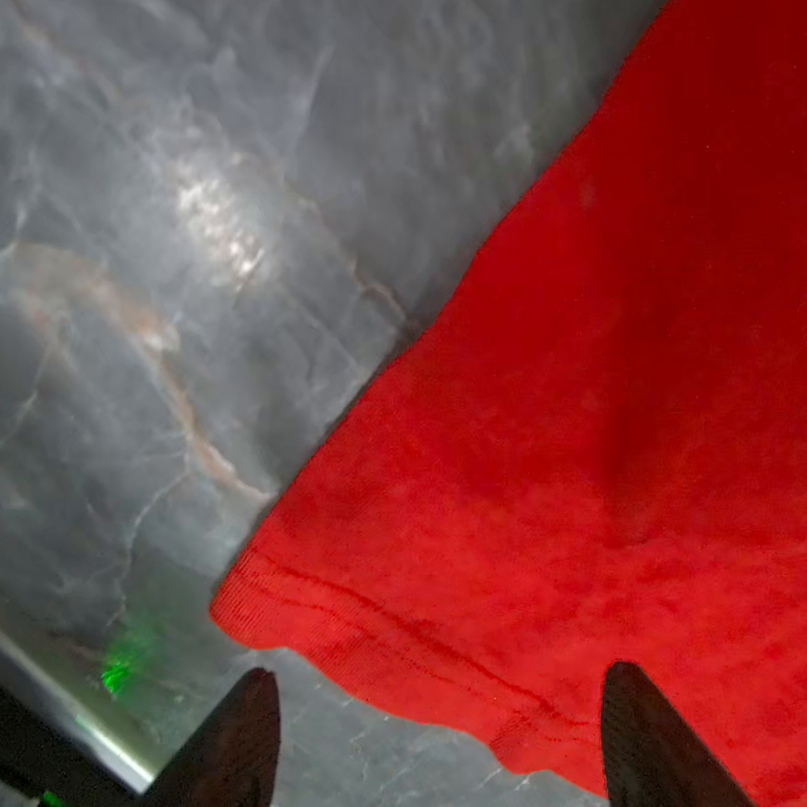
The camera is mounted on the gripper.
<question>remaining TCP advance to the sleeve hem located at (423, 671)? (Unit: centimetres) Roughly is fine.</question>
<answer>Roughly 3 centimetres.</answer>
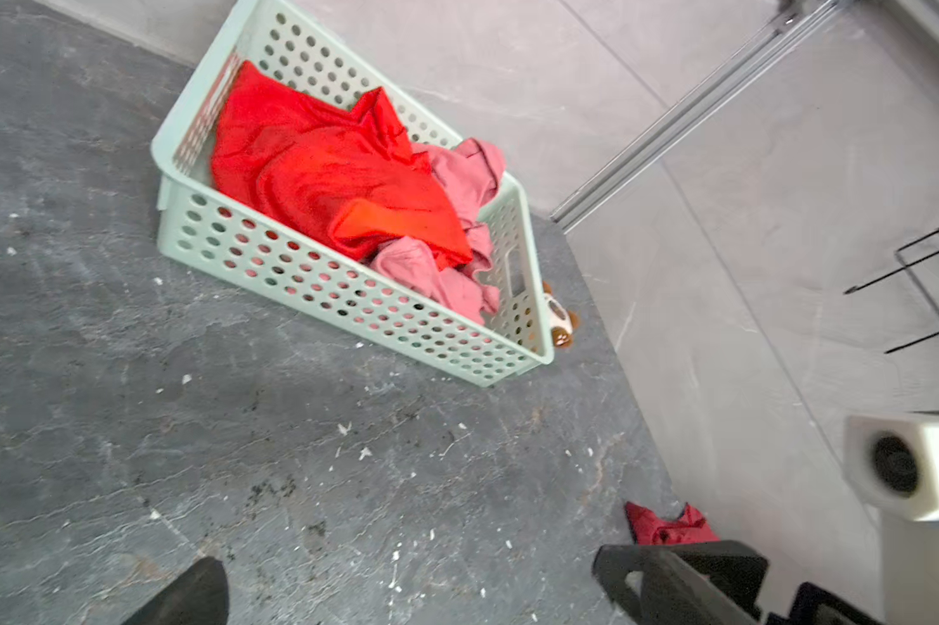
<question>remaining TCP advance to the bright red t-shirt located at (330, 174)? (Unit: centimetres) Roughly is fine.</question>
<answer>Roughly 32 centimetres.</answer>
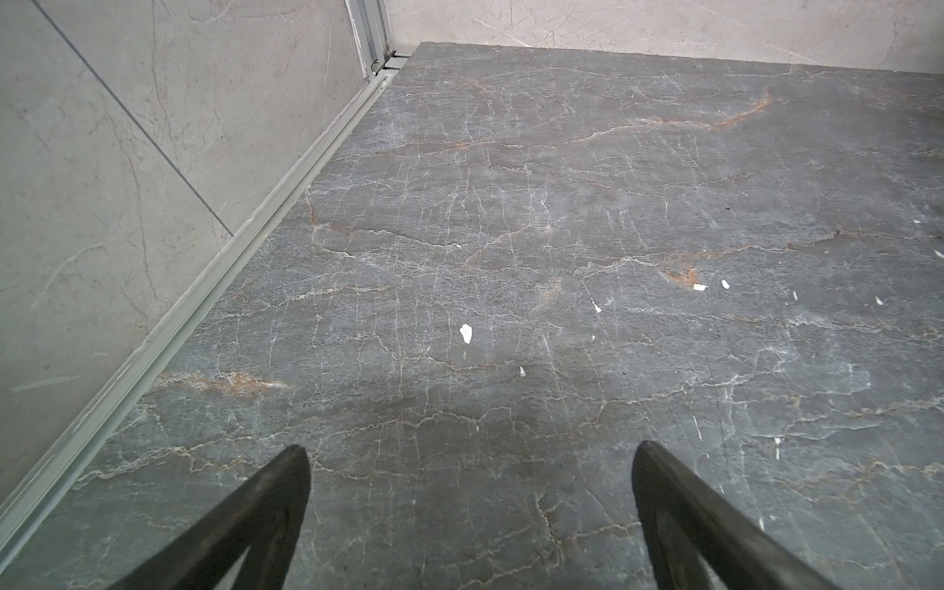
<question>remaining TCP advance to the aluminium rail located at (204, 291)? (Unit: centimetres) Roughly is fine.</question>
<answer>Roughly 17 centimetres.</answer>
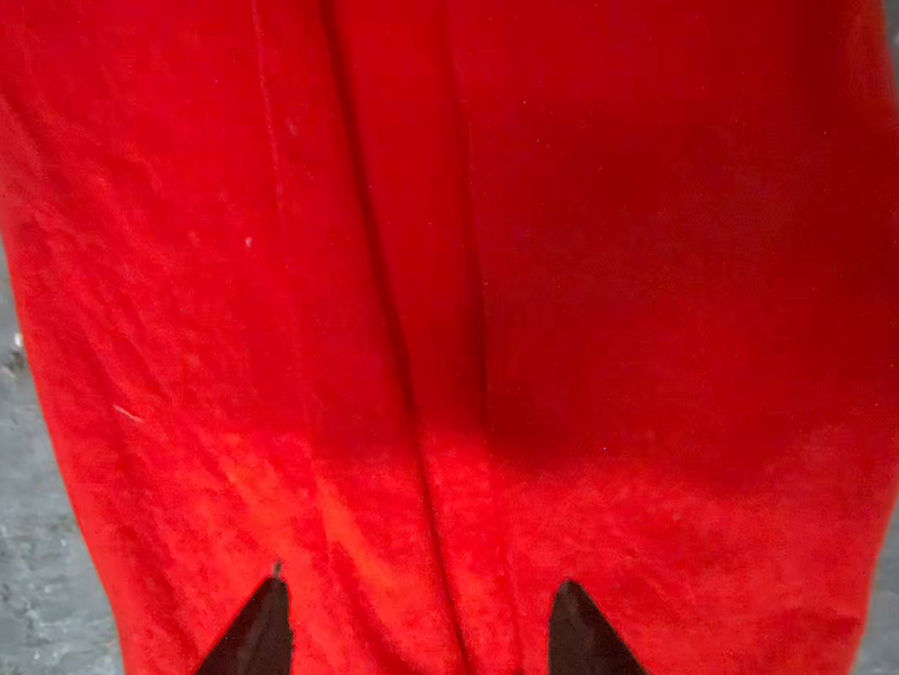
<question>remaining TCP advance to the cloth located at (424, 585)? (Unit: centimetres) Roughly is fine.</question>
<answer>Roughly 4 centimetres.</answer>
